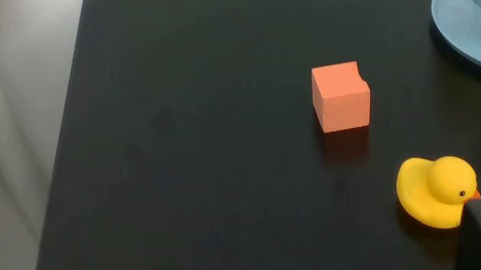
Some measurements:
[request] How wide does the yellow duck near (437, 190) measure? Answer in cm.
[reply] 5.0 centimetres or so.
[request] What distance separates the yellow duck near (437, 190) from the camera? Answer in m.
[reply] Roughly 0.382 metres.
